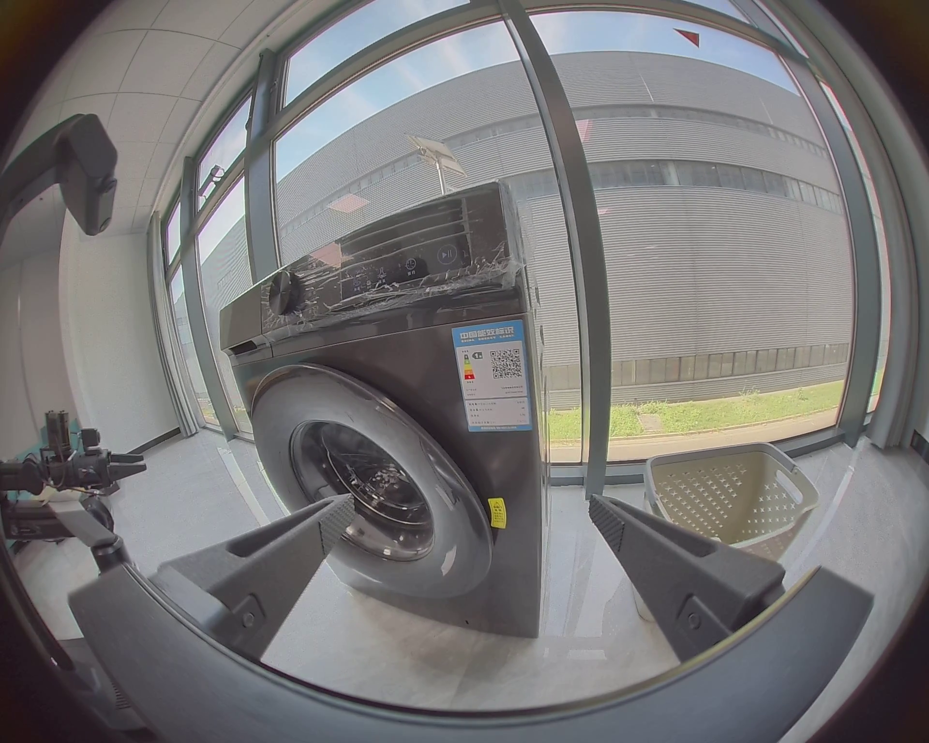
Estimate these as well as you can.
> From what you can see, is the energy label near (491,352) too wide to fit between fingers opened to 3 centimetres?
yep
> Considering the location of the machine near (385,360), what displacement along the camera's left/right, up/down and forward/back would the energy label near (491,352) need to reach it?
11.1 centimetres left / 0.5 centimetres down / 3.7 centimetres forward
